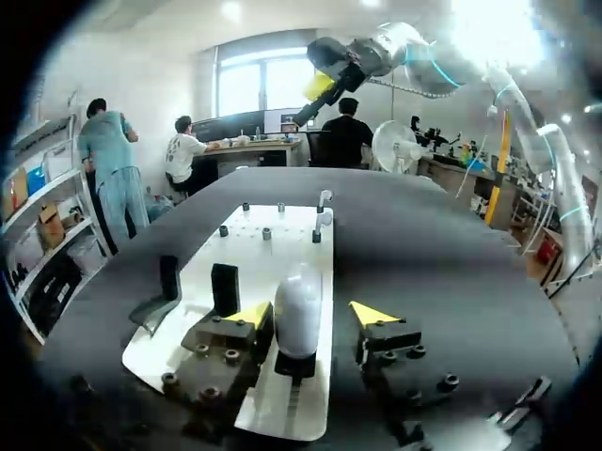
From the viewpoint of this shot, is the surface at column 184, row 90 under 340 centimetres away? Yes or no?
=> yes
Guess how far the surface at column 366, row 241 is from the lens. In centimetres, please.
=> 24.5 centimetres
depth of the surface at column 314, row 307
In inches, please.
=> 3.4 inches
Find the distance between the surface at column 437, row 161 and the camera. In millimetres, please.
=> 1335 millimetres
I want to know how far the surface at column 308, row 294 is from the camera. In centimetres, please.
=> 8.5 centimetres
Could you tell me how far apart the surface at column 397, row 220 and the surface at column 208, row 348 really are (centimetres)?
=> 30.5 centimetres
